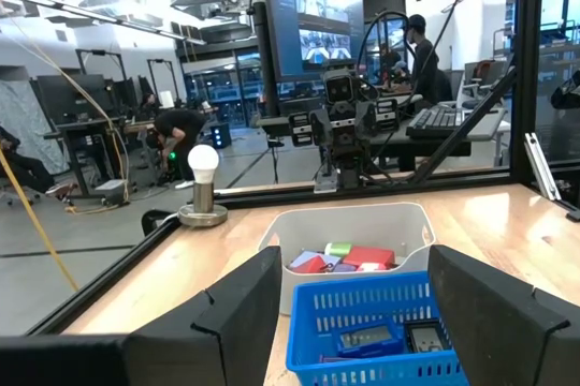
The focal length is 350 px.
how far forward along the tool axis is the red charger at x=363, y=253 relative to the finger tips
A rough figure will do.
Ignoring sideways offset, the red charger at x=363, y=253 is ahead of the fingertips along the gripper's pointing direction by 30 centimetres.
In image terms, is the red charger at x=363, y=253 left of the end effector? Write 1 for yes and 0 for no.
0
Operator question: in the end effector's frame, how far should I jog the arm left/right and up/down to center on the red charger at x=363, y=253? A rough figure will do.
The alignment correction needed for the red charger at x=363, y=253 in gripper coordinates is 4 centimetres to the right and 17 centimetres down.
